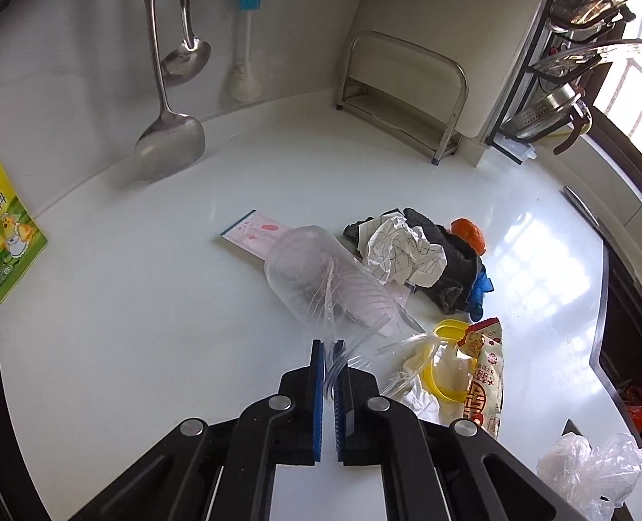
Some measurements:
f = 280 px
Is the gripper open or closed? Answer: Nearly closed
Work out how far the pink paper strip at pixel [255, 235] is from the metal rack at pixel [402, 95]. Measure in mm. Roughly is fine. Answer: 325
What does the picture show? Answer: A black gripper reaches over a white kitchen counter toward a clear plastic cup lying among wrappers and crumpled paper, with ladles hanging on the wall.
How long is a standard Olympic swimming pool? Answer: 50 metres
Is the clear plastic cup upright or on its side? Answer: On its side
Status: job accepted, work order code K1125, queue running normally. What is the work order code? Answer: The work order code is K1125.
Is it the spot at pixel [482, 290] or the crumpled paper at pixel [404, 251] that's closer to the camera? Answer: crumpled paper
The metal rack at pixel [402, 95] vs the dark rag at pixel [454, 264], which is nearer the lens? Answer: dark rag
